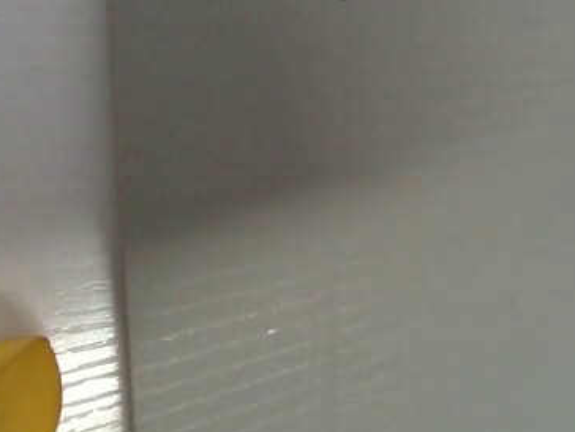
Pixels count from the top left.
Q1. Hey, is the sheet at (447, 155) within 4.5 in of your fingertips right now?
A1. Yes

